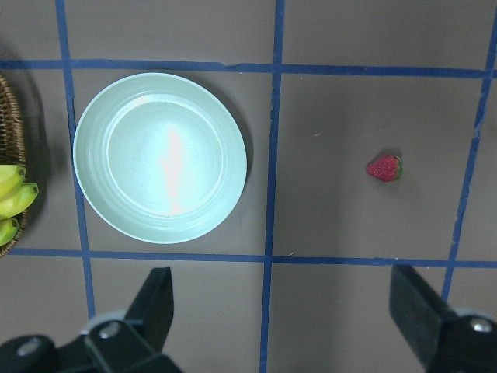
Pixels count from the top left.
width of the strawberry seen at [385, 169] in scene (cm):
3.9
